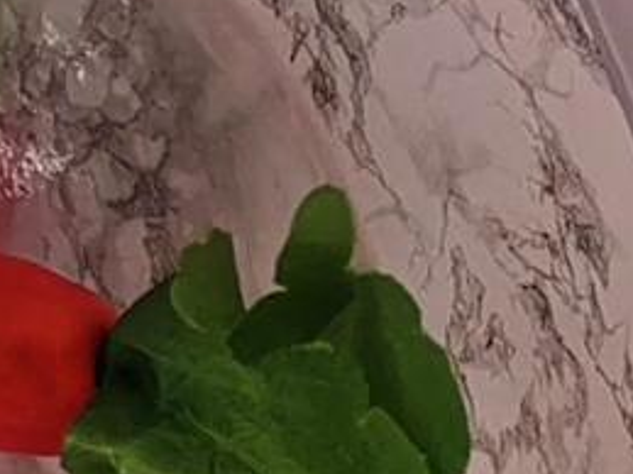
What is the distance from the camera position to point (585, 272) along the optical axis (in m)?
0.467

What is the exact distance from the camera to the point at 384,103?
458 millimetres

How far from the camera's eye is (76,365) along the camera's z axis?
0.150 m

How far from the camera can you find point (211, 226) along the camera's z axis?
1.309ft

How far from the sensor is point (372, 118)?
1.482 feet

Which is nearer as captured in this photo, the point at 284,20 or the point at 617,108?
the point at 284,20

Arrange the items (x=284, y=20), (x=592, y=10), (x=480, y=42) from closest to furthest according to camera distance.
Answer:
(x=284, y=20)
(x=480, y=42)
(x=592, y=10)

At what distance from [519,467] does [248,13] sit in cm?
27.9

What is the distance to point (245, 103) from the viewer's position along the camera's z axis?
42.7 cm

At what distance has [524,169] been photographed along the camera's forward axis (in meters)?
0.476

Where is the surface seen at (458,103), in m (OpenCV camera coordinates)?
(0.082, -0.076, 0.476)

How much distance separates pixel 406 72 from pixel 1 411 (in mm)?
364

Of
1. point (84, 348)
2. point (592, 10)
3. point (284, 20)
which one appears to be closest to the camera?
point (84, 348)

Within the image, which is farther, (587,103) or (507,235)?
(587,103)

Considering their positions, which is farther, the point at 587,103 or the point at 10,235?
the point at 587,103

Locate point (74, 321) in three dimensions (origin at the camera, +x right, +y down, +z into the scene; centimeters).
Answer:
(-4.5, 1.6, 15.2)

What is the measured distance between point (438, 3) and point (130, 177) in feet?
0.739

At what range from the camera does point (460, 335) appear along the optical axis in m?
0.426

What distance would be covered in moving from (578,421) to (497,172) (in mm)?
146

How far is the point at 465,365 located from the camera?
0.421 meters

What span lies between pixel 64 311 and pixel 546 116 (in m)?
0.401

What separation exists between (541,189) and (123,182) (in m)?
0.237

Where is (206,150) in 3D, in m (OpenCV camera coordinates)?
(-0.054, -0.042, 0.411)
